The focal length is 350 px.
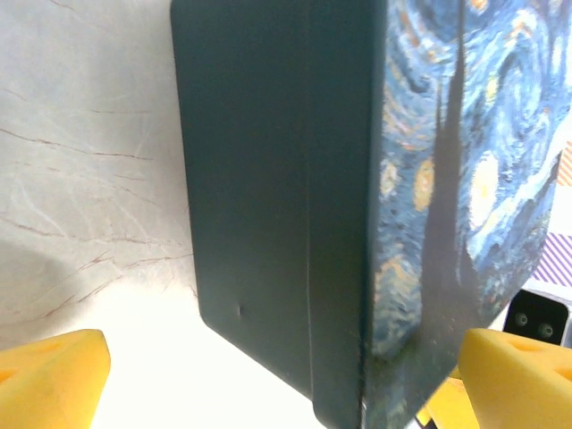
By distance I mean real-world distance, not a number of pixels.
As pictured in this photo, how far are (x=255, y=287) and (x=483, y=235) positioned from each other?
0.241 ft

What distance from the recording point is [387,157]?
64 mm

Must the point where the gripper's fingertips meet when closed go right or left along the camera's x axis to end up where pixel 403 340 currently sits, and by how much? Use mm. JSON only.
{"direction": "right", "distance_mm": 28}

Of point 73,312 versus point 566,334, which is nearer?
point 73,312

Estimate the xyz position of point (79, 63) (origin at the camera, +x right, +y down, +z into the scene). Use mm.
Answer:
(-53, -40, 91)

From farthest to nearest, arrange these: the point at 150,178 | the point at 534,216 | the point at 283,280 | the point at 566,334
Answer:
1. the point at 566,334
2. the point at 534,216
3. the point at 150,178
4. the point at 283,280

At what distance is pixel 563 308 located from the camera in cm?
22.1

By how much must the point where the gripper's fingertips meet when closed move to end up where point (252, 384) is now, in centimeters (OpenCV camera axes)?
(-1.3, 4.1, 6.4)

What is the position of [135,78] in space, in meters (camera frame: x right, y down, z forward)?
(-0.042, -0.040, 0.101)

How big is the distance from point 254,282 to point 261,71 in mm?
54

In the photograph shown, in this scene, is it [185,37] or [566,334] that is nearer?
[185,37]

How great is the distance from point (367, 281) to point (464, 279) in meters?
0.053

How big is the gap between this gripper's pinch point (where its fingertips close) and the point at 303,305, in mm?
18

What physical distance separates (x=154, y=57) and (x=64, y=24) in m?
0.023

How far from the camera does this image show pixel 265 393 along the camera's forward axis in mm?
164

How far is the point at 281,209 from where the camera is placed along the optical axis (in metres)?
0.081

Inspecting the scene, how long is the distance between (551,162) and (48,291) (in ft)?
0.672

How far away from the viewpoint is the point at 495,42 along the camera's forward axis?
0.091 meters

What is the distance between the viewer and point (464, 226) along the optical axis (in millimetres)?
97

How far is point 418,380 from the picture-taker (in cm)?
9.3

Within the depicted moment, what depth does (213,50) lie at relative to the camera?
0.293 ft

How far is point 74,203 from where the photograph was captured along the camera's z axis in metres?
0.096

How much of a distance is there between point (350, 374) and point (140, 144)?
8.5 cm

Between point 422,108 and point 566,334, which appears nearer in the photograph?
point 422,108

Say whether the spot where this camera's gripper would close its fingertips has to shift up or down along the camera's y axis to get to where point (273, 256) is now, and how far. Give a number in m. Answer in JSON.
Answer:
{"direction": "up", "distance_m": 0.025}

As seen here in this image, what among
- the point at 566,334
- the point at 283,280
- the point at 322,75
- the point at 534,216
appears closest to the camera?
the point at 322,75

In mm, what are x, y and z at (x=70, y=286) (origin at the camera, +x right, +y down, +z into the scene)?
(-59, 20, 98)
